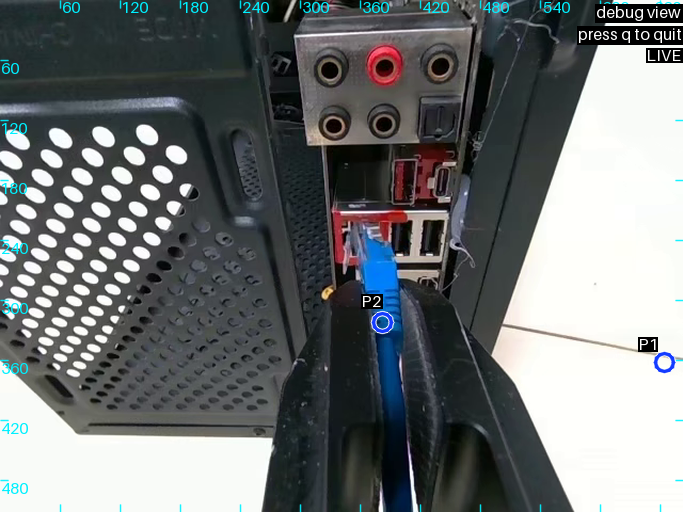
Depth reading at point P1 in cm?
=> About 22.0 cm.
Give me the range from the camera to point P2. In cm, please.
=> About 8.5 cm from the camera.
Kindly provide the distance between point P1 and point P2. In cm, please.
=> ~21.7 cm
